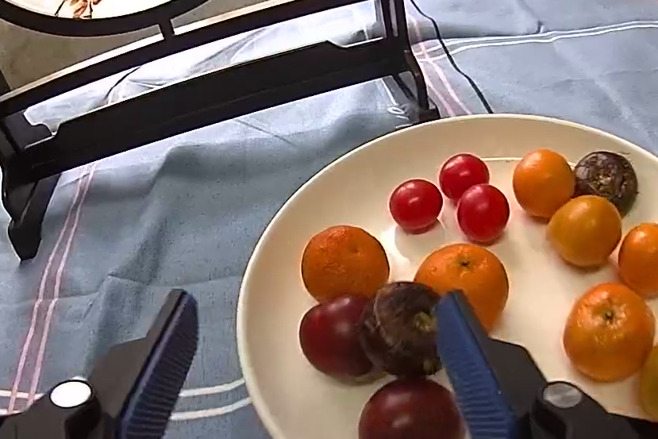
Q1. To shift the view from the dark wrinkled passion fruit at (602, 174) toward the red tomato at (413, 202), should the camera pan right or left?
A1. left

Q2. Suppose the frame gets spun around a half turn. Would the dark wrinkled passion fruit at (602, 174) then be to the left or right of the red tomato at (413, 202)?
A2. left

